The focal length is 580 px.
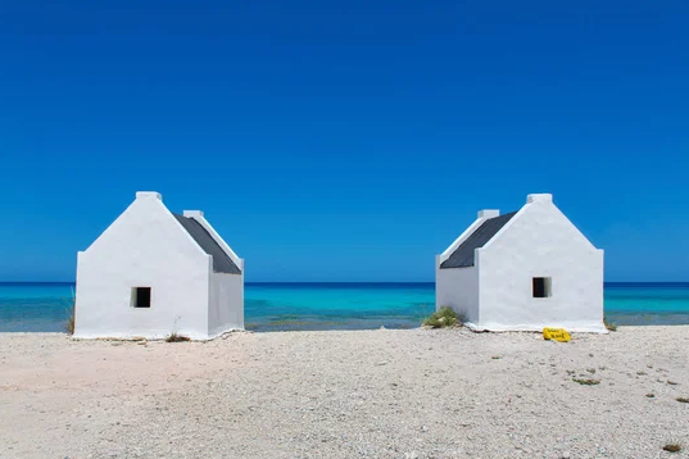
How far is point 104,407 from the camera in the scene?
9991 millimetres

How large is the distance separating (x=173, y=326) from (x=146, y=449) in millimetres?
10419

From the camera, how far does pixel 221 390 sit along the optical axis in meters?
11.3

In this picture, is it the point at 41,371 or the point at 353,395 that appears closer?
the point at 353,395

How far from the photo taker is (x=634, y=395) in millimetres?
10914

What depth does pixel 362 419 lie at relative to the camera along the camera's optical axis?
928cm

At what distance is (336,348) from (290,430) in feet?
26.3

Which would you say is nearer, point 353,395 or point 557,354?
point 353,395

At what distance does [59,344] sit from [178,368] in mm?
5927

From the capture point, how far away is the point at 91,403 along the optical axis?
1027 cm

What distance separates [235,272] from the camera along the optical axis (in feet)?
70.3

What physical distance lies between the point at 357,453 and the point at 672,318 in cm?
3253

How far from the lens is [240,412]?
9.78 m

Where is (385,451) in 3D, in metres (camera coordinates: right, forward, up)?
(0.55, 7.75, -2.96)

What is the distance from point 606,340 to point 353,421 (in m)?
11.6

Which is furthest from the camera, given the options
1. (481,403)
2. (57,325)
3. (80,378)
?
(57,325)

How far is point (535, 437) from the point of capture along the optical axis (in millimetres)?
8273

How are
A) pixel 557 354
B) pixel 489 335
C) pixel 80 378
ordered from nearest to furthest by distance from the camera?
pixel 80 378, pixel 557 354, pixel 489 335

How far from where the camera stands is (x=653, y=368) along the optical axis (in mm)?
13537

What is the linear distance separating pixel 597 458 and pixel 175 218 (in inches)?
560

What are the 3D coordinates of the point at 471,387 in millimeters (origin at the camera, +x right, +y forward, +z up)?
(2508, 11493, -3133)

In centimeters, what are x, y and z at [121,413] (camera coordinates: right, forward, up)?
(-367, 961, -303)

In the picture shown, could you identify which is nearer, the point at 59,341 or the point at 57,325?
the point at 59,341
